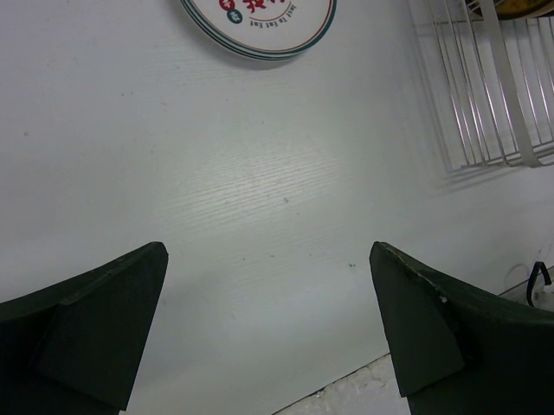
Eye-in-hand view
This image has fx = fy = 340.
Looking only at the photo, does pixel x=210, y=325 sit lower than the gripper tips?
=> yes
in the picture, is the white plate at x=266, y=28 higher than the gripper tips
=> yes
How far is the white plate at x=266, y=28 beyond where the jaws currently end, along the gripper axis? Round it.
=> 28 centimeters
